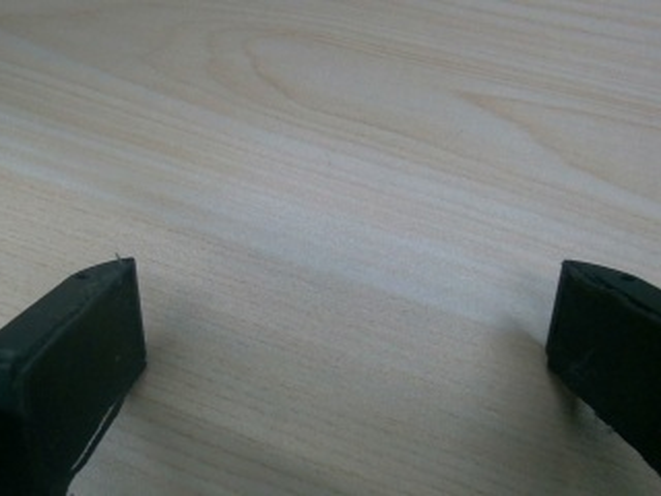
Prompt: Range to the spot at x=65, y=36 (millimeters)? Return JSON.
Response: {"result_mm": 144}

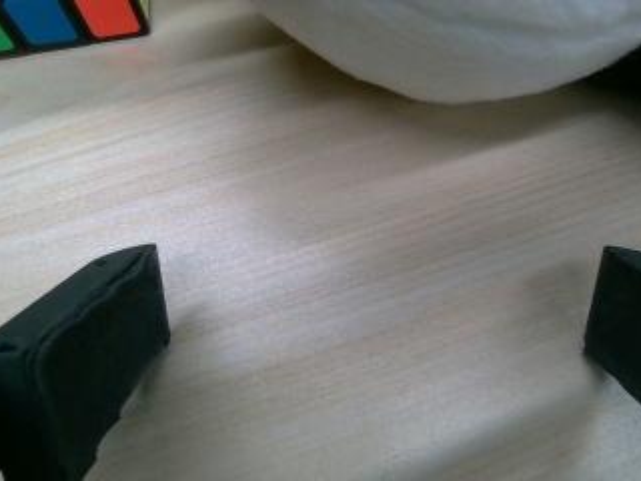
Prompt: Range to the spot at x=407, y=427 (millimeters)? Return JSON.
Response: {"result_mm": 88}

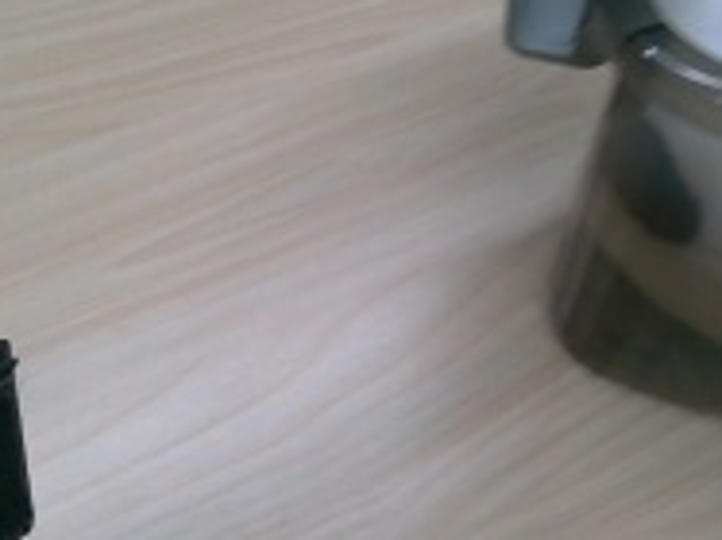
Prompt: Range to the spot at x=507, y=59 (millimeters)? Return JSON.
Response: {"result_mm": 356}

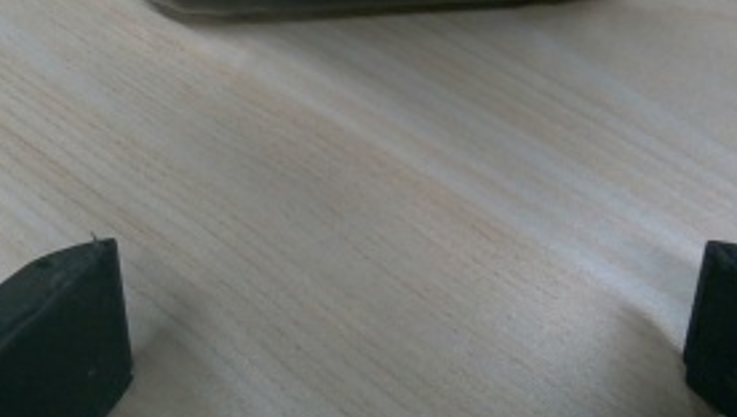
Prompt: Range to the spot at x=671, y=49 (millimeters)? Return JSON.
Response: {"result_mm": 130}

